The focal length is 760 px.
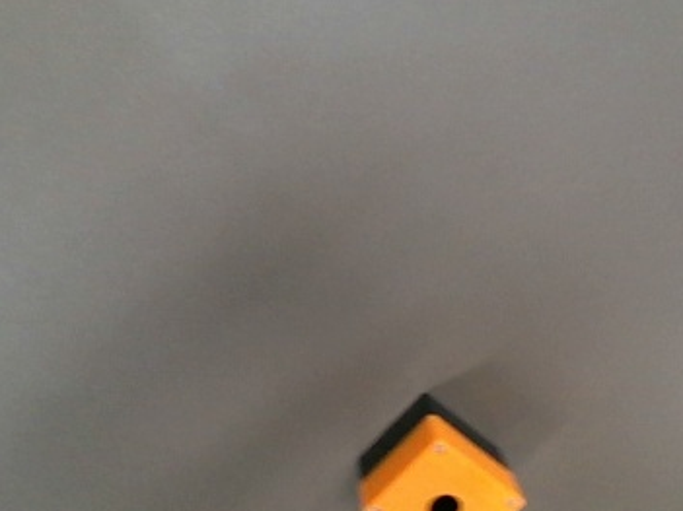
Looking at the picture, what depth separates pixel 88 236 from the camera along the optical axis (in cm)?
46.5

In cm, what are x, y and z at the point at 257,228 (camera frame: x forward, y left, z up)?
(46.7, 5.0, 1.6)

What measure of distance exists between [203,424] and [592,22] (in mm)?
352

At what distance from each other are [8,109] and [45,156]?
31 mm

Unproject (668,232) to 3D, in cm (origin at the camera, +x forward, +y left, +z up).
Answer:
(47.7, -21.4, 1.5)

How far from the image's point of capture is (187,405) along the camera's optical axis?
50.2 cm

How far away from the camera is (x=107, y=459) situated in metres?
0.511

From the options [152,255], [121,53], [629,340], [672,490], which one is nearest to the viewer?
[121,53]

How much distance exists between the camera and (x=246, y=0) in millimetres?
427

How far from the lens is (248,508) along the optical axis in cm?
52.7

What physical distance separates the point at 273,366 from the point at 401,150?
0.162 meters

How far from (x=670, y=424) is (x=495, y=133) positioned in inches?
10.00

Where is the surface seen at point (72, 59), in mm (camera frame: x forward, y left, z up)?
(435, 146, 107)

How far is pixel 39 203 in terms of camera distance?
458 millimetres

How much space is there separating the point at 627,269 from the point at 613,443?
13.5 centimetres

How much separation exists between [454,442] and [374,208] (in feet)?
0.502

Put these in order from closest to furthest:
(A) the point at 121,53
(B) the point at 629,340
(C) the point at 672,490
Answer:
(A) the point at 121,53 < (B) the point at 629,340 < (C) the point at 672,490

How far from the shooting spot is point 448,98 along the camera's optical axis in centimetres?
44.7

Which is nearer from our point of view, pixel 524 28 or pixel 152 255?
pixel 524 28

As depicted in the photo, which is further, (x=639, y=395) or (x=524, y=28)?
(x=639, y=395)

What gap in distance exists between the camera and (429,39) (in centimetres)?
43.7

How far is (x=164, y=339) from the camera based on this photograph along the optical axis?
0.486 metres

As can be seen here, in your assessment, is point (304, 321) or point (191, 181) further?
point (304, 321)
